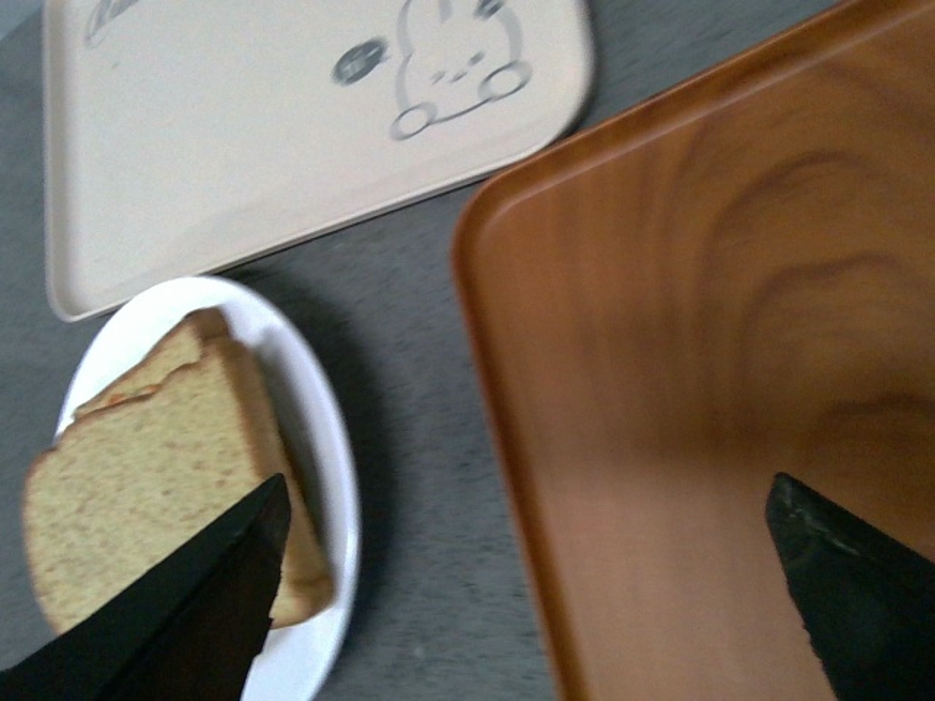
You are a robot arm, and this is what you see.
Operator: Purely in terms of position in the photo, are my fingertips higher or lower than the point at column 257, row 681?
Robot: Higher
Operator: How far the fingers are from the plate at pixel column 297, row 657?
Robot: About 0.193 m
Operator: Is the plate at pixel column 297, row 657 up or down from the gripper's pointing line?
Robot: Down
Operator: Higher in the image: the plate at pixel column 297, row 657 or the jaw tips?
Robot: The jaw tips
